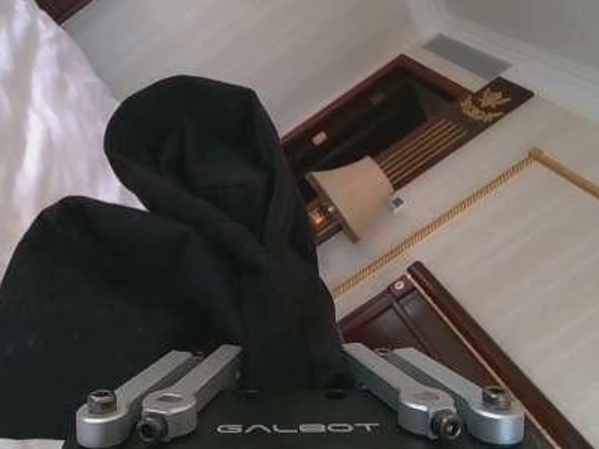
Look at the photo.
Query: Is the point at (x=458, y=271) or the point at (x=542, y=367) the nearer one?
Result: The point at (x=542, y=367)
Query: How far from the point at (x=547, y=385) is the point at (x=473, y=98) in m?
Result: 1.8 m
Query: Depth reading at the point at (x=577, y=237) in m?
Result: 2.6 m
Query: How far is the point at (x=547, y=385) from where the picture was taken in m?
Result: 2.2 m
